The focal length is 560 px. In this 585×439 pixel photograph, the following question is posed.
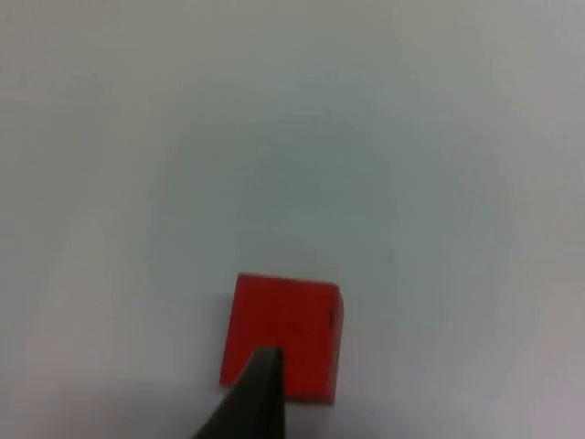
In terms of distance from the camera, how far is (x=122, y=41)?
373 mm

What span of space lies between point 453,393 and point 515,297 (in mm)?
57

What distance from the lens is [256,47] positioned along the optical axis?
35.6 cm

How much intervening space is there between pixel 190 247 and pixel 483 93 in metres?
0.187

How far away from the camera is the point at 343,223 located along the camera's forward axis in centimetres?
30.5

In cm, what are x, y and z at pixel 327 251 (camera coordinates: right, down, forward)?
(1.7, 1.2, 30.1)

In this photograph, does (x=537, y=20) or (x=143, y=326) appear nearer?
(x=143, y=326)

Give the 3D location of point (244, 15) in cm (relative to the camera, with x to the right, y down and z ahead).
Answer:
(-3.3, -14.0, 36.6)

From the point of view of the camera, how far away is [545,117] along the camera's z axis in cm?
31.1

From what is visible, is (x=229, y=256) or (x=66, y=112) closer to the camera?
(x=229, y=256)

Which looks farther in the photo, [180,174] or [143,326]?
[180,174]

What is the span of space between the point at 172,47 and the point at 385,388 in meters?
0.249

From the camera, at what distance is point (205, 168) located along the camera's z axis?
33.0 cm

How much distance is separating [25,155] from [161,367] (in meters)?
0.164

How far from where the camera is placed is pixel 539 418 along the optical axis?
0.258 meters

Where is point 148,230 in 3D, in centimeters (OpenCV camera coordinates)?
(-8.4, 0.0, 32.0)

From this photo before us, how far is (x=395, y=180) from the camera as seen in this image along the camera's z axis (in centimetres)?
31.0

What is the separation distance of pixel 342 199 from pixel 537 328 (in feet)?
0.385

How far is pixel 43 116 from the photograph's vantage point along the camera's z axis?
35.9 centimetres

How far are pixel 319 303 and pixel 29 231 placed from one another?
0.192m

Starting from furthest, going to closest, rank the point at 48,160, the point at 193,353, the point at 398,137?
the point at 48,160 → the point at 398,137 → the point at 193,353

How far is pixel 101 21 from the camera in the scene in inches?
15.01

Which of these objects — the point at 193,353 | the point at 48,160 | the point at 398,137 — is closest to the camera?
the point at 193,353
